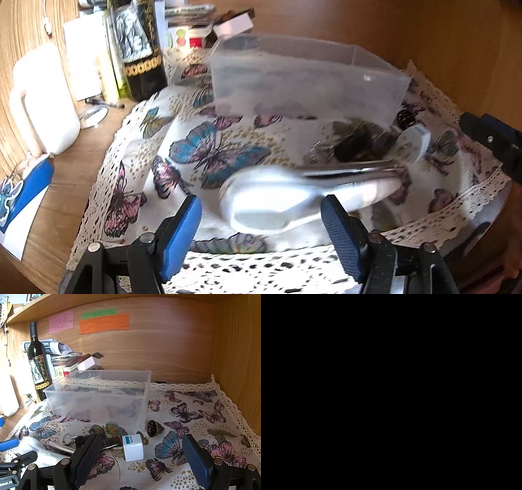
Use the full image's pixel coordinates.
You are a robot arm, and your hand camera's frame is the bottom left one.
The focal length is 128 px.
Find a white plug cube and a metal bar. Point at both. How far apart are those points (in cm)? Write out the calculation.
White plug cube: pixel (133, 447), depth: about 17.6 cm
Metal bar: pixel (61, 448), depth: about 18.7 cm
Gap in the image plane: about 13.3 cm
Depth gap = 18.7 - 17.6 = 1.1 cm
Straight-line distance = sqrt(gap in the image plane^2 + depth gap^2) = sqrt(13.3^2 + 1.1^2) = 13.3 cm
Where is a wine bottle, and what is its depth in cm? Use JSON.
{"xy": [38, 363], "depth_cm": 29.8}
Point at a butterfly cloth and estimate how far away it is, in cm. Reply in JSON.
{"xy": [196, 432], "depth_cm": 24.0}
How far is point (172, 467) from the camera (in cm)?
17.1
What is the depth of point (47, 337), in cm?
41.4
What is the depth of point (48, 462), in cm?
16.3
